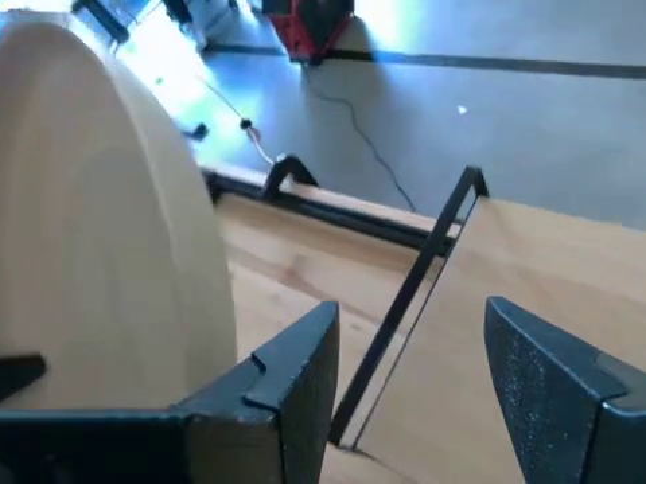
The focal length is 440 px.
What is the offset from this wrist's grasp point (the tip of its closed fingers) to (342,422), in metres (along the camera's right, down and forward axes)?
(-0.012, 0.083, 0.136)

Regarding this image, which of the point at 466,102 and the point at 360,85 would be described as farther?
the point at 360,85

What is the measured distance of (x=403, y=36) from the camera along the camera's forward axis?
2.228 metres

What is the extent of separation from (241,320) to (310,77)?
6.806 ft

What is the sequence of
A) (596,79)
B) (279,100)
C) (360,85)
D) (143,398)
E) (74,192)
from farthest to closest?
(279,100), (360,85), (596,79), (74,192), (143,398)

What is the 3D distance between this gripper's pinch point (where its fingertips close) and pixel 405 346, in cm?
18.8

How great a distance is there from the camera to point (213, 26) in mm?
3161

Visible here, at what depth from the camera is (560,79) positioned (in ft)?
5.418

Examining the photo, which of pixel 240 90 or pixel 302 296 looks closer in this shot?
pixel 302 296

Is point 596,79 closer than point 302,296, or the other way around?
point 302,296

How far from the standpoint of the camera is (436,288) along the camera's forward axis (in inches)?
11.70

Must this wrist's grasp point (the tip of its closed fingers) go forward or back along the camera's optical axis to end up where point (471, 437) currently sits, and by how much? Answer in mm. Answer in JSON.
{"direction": "forward", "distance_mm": 133}

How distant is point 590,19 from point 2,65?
2210mm

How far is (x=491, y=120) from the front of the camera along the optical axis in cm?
169.2

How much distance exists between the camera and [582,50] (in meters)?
1.689

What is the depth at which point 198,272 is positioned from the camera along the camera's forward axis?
0.396ft

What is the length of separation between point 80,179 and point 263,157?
6.511ft

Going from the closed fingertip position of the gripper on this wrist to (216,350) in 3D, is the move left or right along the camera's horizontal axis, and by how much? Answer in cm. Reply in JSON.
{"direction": "left", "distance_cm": 5.1}

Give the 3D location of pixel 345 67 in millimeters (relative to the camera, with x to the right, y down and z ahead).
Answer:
(122, -917, 2292)

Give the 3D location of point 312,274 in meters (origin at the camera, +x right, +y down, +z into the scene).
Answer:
(-0.010, 0.040, 0.538)

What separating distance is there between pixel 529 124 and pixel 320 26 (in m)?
1.272

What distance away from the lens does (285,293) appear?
541 mm

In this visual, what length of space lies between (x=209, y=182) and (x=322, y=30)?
1.946 m

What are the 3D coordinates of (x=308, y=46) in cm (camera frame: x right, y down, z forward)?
(-6.7, -101.9, 228.5)

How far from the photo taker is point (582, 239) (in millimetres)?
270

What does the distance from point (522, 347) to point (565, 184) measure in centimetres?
155.8

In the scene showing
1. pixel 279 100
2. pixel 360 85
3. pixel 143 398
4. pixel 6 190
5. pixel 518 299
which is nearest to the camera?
pixel 143 398
